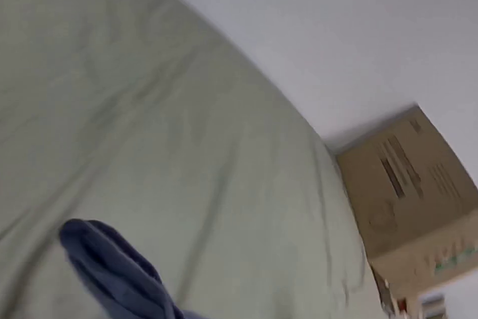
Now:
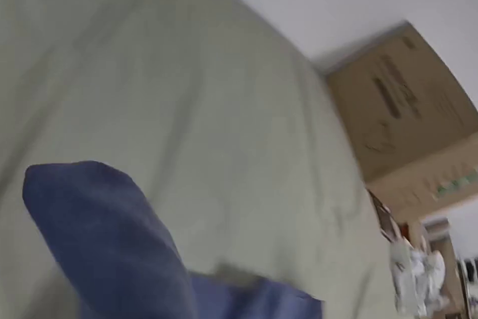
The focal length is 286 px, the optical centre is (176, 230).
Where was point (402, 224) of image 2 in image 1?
[400, 300]
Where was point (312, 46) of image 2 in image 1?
[325, 127]
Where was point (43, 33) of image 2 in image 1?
[107, 84]
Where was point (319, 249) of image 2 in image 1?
[328, 317]
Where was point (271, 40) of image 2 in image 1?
[291, 119]
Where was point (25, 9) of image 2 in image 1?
[92, 57]
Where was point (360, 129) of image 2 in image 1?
[365, 208]
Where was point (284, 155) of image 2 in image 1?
[301, 228]
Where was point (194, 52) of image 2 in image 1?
[230, 125]
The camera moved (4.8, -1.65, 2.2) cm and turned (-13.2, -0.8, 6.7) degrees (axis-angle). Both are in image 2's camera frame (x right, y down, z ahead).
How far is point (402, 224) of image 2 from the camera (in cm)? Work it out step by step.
Same point in image 1: (400, 300)
Lens distortion: too large to triangulate
Depth: about 106.3 cm
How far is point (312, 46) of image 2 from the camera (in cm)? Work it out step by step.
Same point in image 1: (325, 127)
Lens distortion: too large to triangulate
Depth: about 93.7 cm
